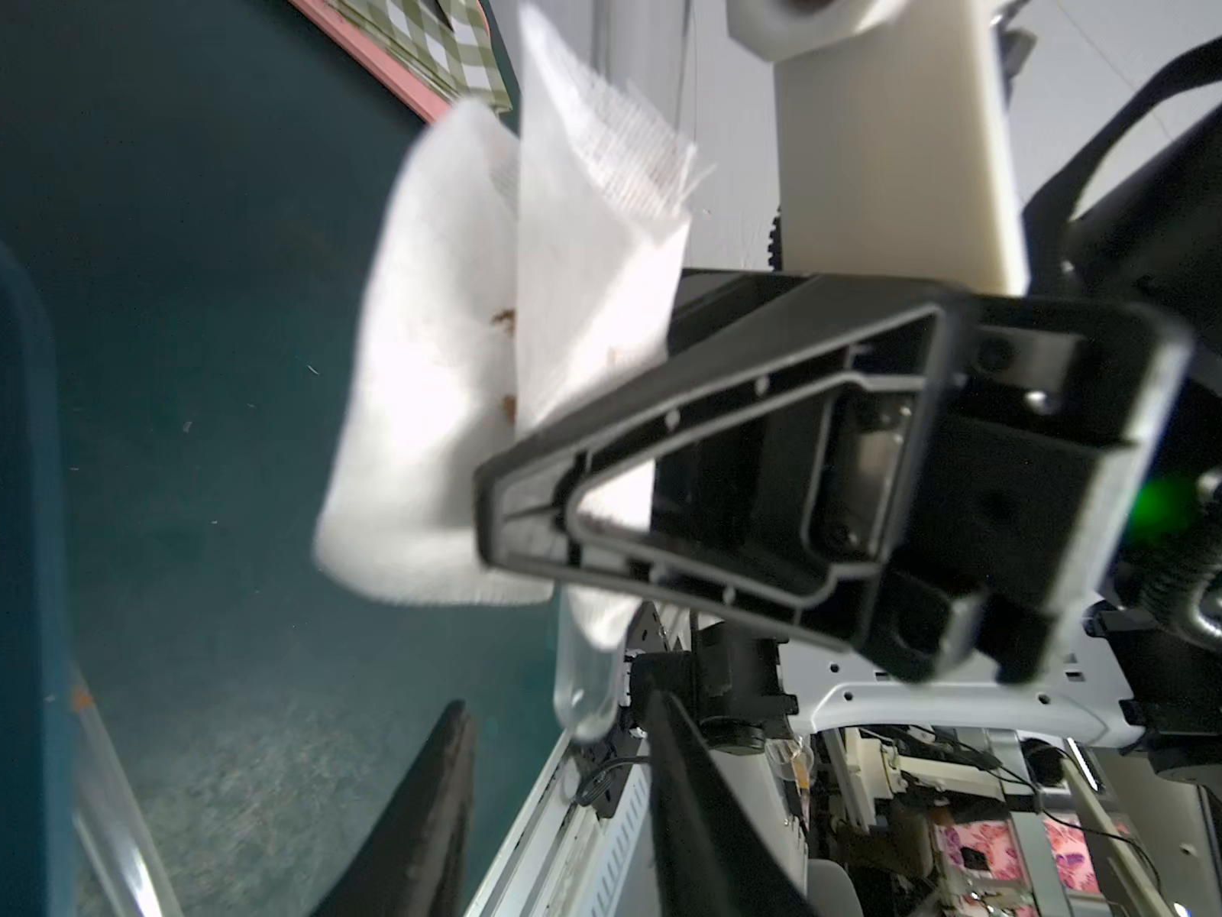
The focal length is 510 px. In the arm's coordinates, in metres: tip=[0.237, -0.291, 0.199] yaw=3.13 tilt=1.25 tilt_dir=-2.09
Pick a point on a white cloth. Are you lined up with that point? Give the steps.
White cloth: at (525, 240)
Where the gripper would land if it went straight down: (132, 743)
Offset right in the picture ≈ -0.053 m (measured parallel to the ground, though from here the point appears right of the landing spot)
Offset up in the picture ≈ 0.054 m
Picture right, in the arm's axes = (cos(yaw), sin(yaw)) = (cos(3.13), sin(3.13)) = (-1.000, 0.012)
Picture up, in the arm's axes = (-sin(yaw), cos(yaw)) = (-0.012, -1.000)
Move = offset right × picture right + offset up × picture up = -0.053 × (-1.000, 0.012) + 0.054 × (-0.012, -1.000) = (0.052, -0.055) m
Goal = tip + move = (0.237, -0.291) + (0.052, -0.055) = (0.289, -0.346) m
Distance to move = √(0.052² + (-0.055)²) = 0.076 m
Lined up (within 0.02 m)? 0.076 ≥ 0.02, so no
